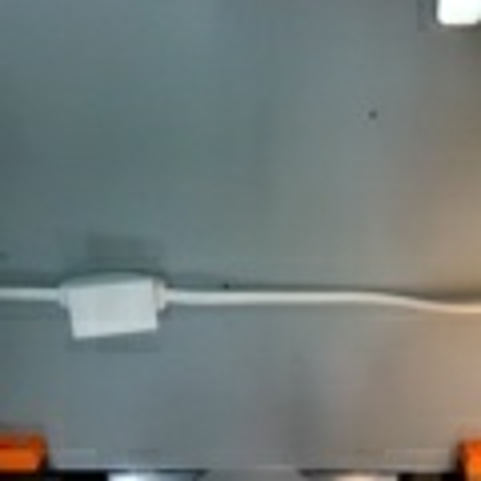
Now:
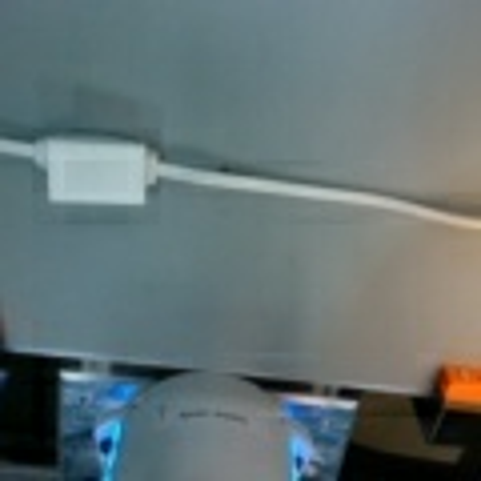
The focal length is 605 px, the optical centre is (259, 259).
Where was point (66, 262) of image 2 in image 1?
[95, 384]
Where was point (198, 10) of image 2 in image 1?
[184, 158]
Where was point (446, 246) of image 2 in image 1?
[442, 330]
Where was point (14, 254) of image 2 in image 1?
[49, 383]
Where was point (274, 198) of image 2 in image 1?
[274, 305]
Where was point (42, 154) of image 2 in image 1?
[64, 297]
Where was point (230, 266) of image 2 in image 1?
[243, 370]
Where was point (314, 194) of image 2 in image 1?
[310, 298]
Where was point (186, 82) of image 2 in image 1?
[182, 217]
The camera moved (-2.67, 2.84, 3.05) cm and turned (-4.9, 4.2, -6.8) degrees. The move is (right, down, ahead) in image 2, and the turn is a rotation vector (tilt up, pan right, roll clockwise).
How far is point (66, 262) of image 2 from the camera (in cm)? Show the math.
Same point in image 1: (95, 384)
Lens distortion: small
With the camera's turn undone = (95, 384) rotated by (4.9, -4.2, 6.8) degrees = (38, 310)
Shift in y = 310 - 262 = 48 px
Pixels from centre = 310 - 259 = 51 px
Depth = (focal length · move down - pixels from centre · move ahead) / shift = (605 · 2.84 - 51 · 3.05) / 48 = (1718.2 - 155.55) / 48 = 1562.65 / 48 = 32.6 cm
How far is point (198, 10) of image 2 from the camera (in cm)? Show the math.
Same point in image 1: (184, 158)
Lens distortion: small
With the camera's turn undone = (184, 158) rotated by (4.9, -4.2, 6.8) degrees = (153, 91)
Shift in y = 91 - 10 = 81 px
Pixels from centre = 91 - 259 = -168 px
Depth = (focal length · move down - pixels from centre · move ahead) / shift = (605 · 2.84 - (-168) · 3.05) / 81 = (1718.2 - (-512.4)) / 81 = 2230.6 / 81 = 27.5 cm
